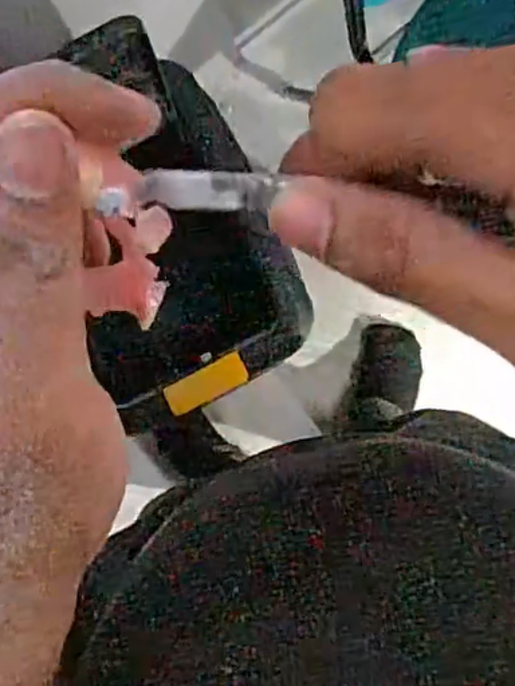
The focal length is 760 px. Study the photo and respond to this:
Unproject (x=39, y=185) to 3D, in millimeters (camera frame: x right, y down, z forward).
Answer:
(-45, -32, 153)

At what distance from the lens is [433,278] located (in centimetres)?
15.6

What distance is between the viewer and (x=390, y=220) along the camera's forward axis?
160 mm

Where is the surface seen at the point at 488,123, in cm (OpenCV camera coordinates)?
(4.3, -4.2, 15.0)

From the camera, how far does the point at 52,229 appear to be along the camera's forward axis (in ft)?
0.514

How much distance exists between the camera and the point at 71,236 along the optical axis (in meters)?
0.161

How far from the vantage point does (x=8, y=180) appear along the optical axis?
0.500ft

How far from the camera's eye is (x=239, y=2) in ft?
3.545

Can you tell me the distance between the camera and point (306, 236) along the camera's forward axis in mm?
174

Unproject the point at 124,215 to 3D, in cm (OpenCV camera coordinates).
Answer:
(-3.1, -2.9, 17.2)

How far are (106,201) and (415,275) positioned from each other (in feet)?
0.224

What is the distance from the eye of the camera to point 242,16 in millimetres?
1105

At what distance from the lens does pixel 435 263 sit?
0.511 ft
